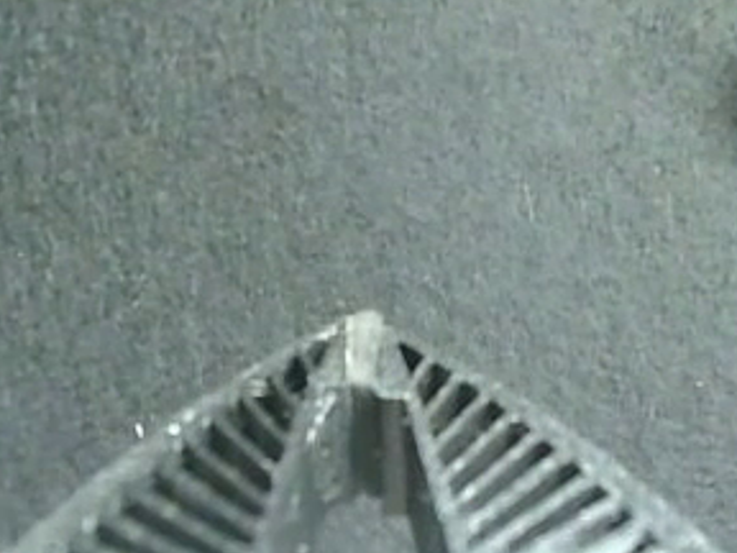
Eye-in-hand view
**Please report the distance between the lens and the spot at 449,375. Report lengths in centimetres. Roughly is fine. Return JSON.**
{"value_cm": 12}

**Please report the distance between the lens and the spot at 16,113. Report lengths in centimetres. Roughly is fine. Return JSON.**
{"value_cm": 16}

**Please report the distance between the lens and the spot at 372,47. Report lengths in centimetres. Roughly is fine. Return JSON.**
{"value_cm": 16}

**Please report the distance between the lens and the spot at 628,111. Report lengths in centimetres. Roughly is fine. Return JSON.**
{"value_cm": 16}

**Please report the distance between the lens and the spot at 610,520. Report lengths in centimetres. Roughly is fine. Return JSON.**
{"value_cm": 10}

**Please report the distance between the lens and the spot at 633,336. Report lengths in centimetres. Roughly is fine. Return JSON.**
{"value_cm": 16}

